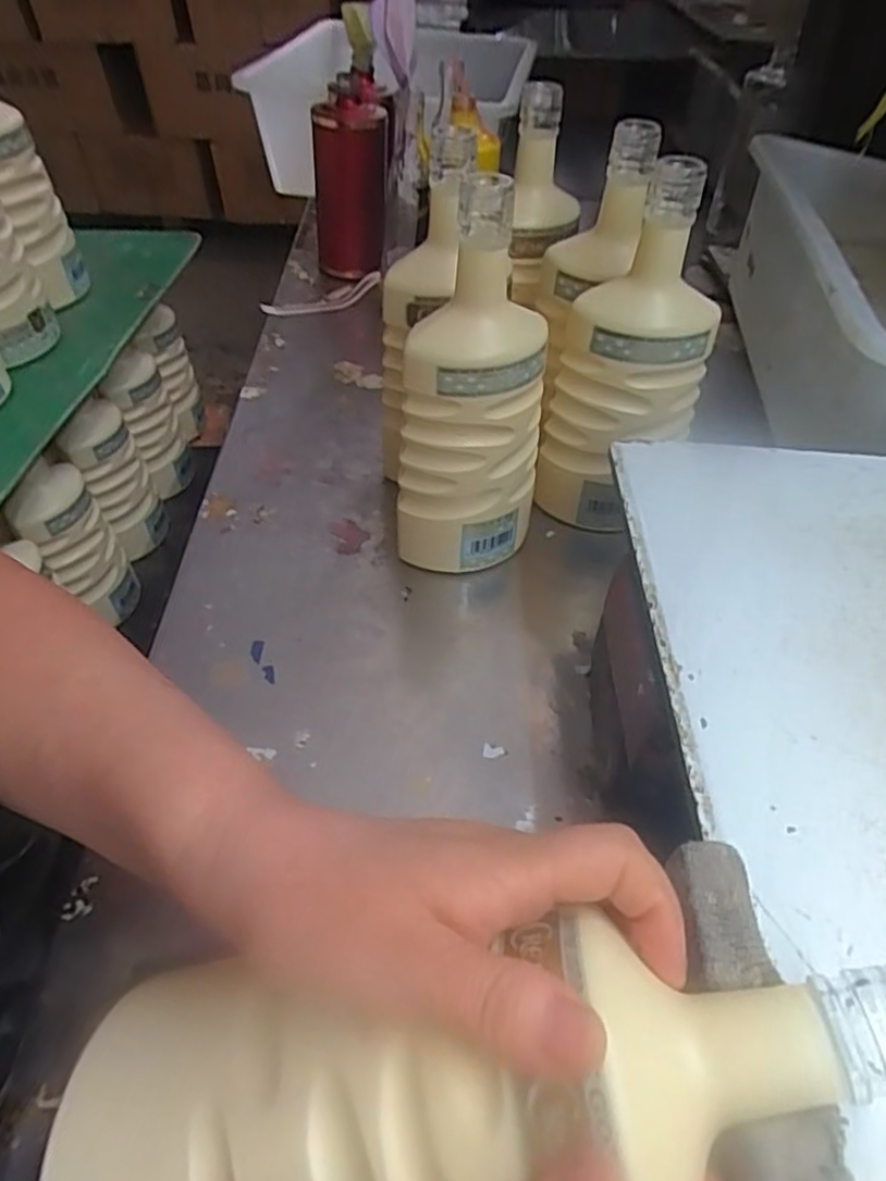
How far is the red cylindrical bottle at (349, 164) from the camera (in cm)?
76.9
